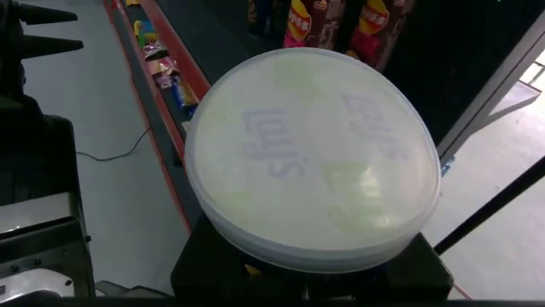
Depth comparison between the point at (83,76) and the point at (400,49): which is farther?
The point at (83,76)
Give me the depth of the point at (255,50). In metres, please.
About 0.60 m
From the camera, how far is the point at (181,106) in metres?
About 1.01 m
Not the pixel distance, the real one: how far is the point at (181,106) from the point at (530,135) in metres?
About 2.56 m
